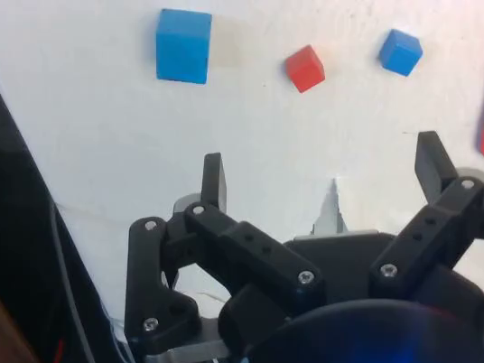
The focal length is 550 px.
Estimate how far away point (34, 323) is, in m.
1.273
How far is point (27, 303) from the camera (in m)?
1.343
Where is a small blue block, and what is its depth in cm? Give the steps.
Position in the image: (183, 31)
Edges: (156, 44), (209, 48)
Size in the image = √((209 − 156)² + (48 − 44)²) = 53 px
True size ≈ 4.9 cm
Depth = focal length × true size / size in the image = 550 × 4.9 / 53 = 50.8 cm
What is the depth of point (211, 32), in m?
0.557
